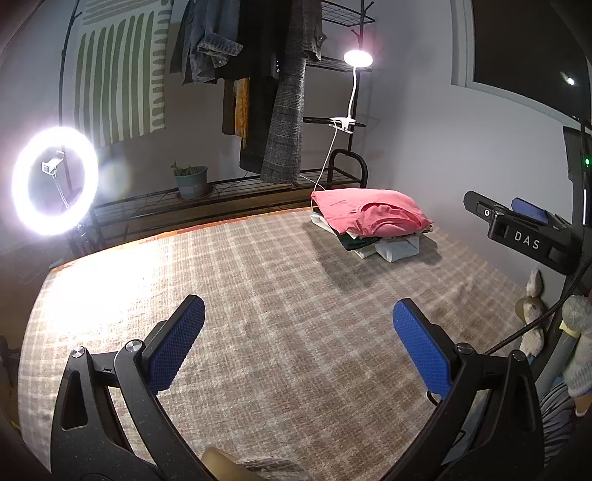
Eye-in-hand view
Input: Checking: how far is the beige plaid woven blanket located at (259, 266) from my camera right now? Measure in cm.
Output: Approximately 45.2 cm.
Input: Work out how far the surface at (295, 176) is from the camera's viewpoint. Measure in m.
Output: Approximately 0.799 m.
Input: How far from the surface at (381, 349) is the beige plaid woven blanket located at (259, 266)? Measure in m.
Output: Approximately 0.277 m.
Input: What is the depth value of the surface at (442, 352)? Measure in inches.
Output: Approximately 2.5 in.
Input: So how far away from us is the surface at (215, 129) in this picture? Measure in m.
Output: Approximately 1.141 m.
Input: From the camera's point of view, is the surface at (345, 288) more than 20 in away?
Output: No.
